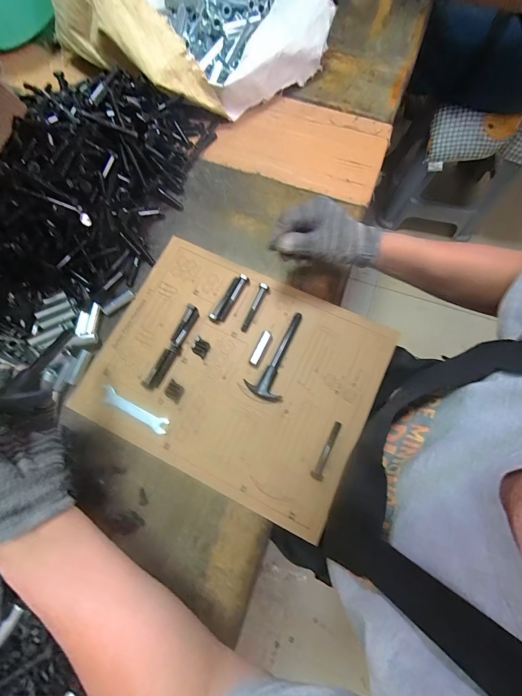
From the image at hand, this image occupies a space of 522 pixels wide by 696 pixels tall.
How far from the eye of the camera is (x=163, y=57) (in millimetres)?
427

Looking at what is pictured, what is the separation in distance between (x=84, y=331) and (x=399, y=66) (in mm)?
682

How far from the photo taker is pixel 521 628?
13.8cm

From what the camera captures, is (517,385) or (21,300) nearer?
(517,385)

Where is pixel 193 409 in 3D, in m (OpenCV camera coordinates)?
(-0.091, 0.083, 0.412)

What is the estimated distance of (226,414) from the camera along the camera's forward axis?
410mm

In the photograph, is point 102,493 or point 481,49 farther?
point 481,49

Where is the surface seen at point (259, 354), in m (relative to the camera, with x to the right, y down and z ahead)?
(-0.002, 0.010, 0.425)

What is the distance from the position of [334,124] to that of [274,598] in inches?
46.30

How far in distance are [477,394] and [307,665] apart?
3.356 feet

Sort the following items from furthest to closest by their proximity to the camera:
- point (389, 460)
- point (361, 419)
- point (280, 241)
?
point (361, 419) → point (280, 241) → point (389, 460)

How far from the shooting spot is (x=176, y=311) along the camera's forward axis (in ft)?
1.457

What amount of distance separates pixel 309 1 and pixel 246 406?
1.978ft

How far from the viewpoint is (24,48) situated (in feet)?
1.684

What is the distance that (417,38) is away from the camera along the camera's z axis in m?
0.558

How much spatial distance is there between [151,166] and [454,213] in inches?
42.98

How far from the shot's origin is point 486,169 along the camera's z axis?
1.095 m

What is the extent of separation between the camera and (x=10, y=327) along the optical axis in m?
0.412

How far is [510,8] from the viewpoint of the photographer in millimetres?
558

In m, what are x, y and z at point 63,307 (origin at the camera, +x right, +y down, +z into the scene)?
(-0.275, -0.056, 0.423)

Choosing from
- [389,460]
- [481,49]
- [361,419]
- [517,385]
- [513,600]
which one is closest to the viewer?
[513,600]

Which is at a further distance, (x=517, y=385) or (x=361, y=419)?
(x=361, y=419)

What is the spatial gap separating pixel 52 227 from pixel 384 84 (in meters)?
0.581
